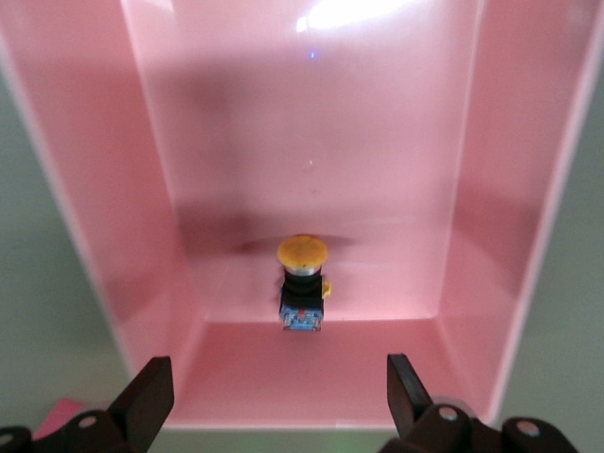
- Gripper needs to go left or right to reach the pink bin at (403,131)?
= right
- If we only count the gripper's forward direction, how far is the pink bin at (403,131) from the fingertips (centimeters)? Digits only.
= 10.4
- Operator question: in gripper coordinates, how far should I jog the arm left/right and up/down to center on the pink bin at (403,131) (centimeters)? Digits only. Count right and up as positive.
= 8.1, 11.6
